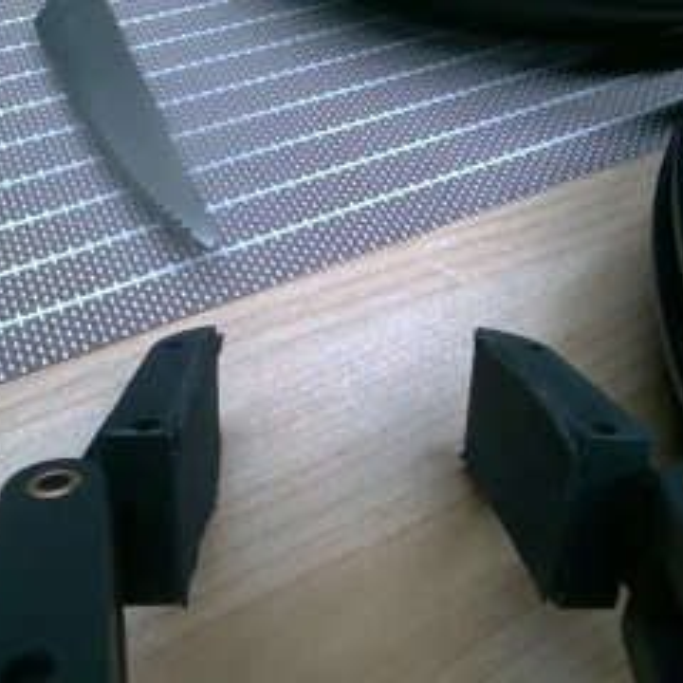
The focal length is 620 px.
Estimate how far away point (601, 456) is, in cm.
6.6
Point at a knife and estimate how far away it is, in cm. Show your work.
Pixel: (123, 120)
Edge pixels: (95, 141), (157, 111)
Span in the image = √((157 − 95)² + (141 − 111)²) = 69 px
True span ≈ 1.6 cm
Depth = focal length × true span ÷ span in the image = 620 × 1.6 ÷ 69 = 14.4 cm
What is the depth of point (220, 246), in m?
0.132
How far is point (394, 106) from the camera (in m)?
0.159
